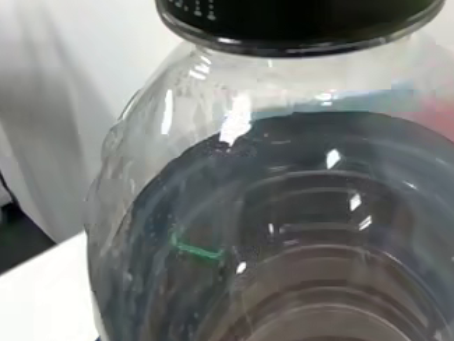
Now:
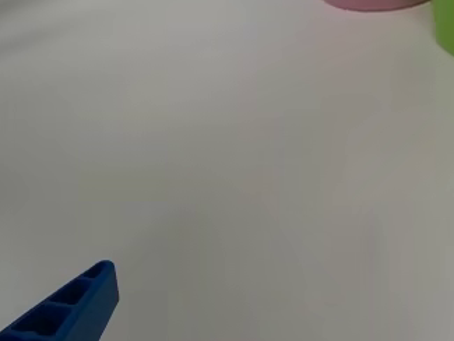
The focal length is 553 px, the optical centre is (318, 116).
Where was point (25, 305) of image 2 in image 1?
out of view
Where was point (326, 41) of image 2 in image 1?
out of view
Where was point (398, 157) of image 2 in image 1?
out of view
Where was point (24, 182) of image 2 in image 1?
out of view
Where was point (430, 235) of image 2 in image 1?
out of view
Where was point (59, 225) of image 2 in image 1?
out of view
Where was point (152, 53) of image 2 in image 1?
out of view
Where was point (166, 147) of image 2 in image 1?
out of view
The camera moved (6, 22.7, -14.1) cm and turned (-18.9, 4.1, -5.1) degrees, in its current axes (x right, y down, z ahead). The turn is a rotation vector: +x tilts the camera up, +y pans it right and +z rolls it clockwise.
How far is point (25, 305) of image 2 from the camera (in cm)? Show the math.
Same point in image 1: out of view, so can't triangulate
Depth ≈ 31.7 cm
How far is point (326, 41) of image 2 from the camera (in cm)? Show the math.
Same point in image 1: out of view, so can't triangulate
Depth ≈ 50.9 cm
